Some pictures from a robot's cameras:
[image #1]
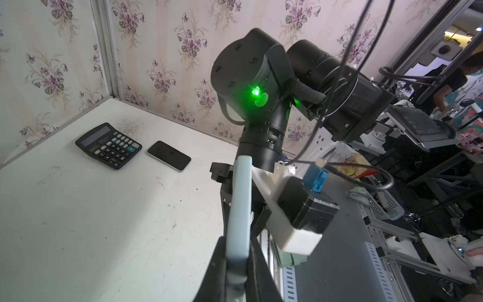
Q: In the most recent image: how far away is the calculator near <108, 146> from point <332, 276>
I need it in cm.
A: approximately 82.6 cm
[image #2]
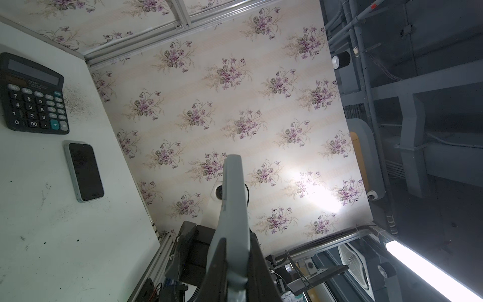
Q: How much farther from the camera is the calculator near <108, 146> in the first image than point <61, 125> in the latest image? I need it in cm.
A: 13.9 cm
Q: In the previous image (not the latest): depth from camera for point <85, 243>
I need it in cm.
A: approximately 40.1 cm
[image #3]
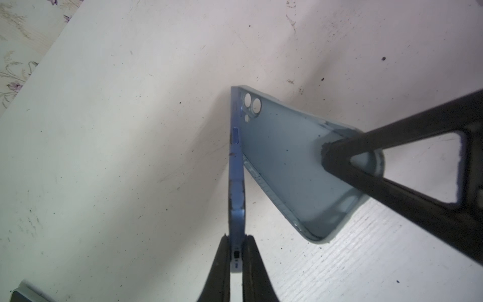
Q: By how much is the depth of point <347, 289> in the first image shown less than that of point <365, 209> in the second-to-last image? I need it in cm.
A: 29.5 cm
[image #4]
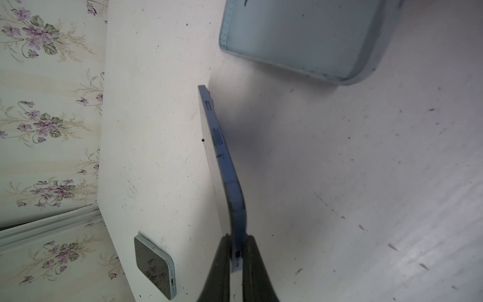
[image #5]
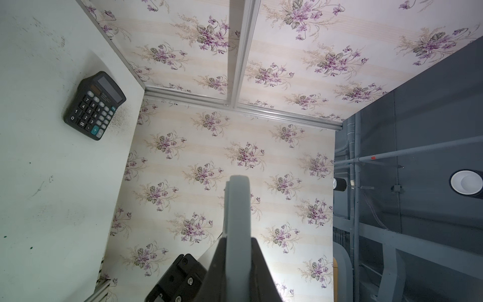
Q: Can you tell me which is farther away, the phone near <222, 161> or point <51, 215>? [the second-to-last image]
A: point <51, 215>
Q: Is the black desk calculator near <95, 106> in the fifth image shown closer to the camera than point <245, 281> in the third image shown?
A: no
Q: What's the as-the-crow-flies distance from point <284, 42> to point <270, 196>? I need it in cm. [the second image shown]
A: approximately 64.0 cm
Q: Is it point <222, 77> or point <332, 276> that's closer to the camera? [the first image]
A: point <222, 77>
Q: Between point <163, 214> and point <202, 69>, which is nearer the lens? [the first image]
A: point <163, 214>
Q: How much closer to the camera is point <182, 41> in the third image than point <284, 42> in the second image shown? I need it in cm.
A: 45.1 cm
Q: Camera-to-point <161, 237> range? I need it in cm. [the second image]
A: approximately 75.7 cm
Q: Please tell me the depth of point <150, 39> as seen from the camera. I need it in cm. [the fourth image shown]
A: approximately 28.4 cm
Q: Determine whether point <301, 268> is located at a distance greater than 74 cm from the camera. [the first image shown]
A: no
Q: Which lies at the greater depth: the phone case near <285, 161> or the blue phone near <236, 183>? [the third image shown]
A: the phone case
